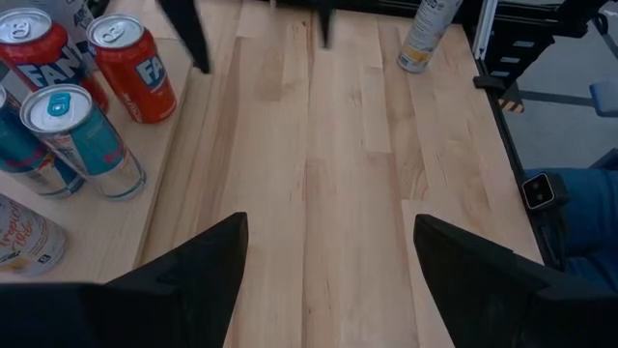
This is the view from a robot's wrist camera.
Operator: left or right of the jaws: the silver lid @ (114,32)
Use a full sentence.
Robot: Relative to the gripper, the silver lid @ (114,32) is on the left.
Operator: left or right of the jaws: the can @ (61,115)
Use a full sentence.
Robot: Relative to the gripper, the can @ (61,115) is on the left.
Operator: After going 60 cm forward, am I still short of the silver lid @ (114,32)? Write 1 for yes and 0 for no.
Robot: 0
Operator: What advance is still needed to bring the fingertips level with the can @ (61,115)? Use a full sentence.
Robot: The forward offset of the can @ (61,115) from the gripper's fingertips along the gripper's pointing direction is 164 mm.
